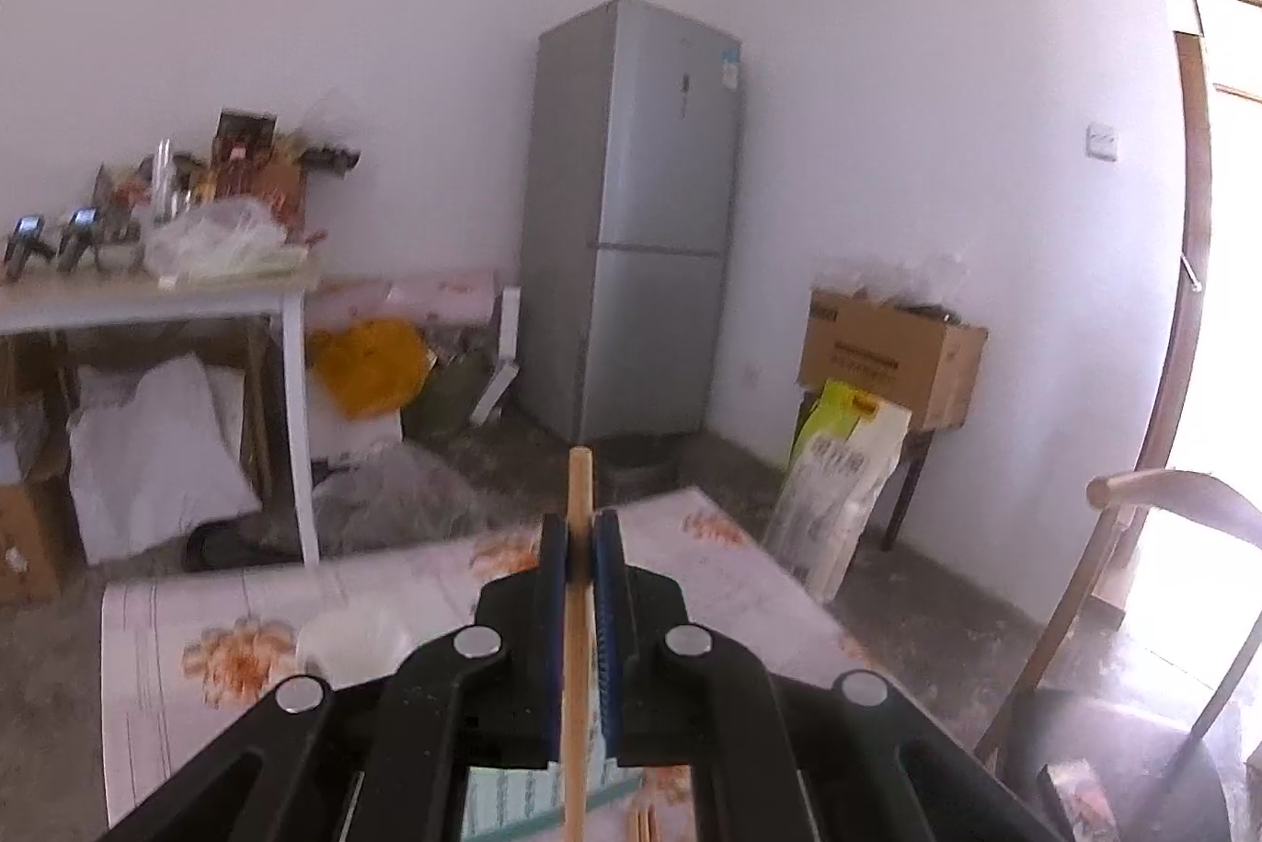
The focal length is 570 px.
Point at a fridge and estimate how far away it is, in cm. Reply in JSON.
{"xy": [638, 90], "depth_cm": 167.1}
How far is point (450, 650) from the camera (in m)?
0.074
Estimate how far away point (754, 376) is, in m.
2.069
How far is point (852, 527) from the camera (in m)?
1.210
